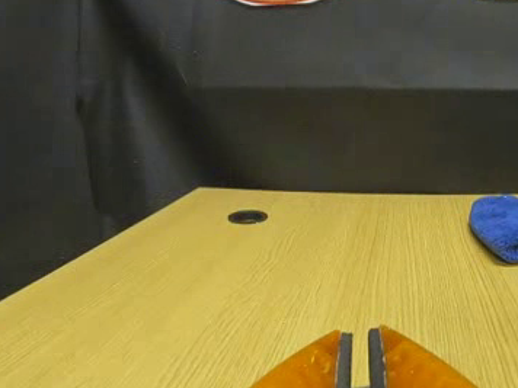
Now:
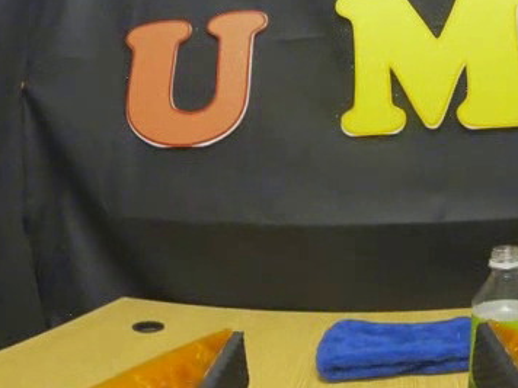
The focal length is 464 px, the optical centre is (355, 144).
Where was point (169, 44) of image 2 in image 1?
out of view
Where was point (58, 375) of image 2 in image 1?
[155, 277]
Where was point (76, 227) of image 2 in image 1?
[142, 108]
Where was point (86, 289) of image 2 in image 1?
[149, 182]
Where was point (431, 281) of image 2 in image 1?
out of view
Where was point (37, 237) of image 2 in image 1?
[91, 124]
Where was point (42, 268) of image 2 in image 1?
[97, 159]
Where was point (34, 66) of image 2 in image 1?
out of view
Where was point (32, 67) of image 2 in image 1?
out of view
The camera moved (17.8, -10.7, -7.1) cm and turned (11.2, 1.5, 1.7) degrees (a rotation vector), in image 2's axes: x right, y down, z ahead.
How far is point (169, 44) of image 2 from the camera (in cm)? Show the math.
Same point in image 1: out of view, so can't triangulate
Depth ≈ 85.3 cm
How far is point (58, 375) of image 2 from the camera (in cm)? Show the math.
Same point in image 1: (155, 277)
Lens distortion: too large to triangulate
Depth ≈ 42.8 cm
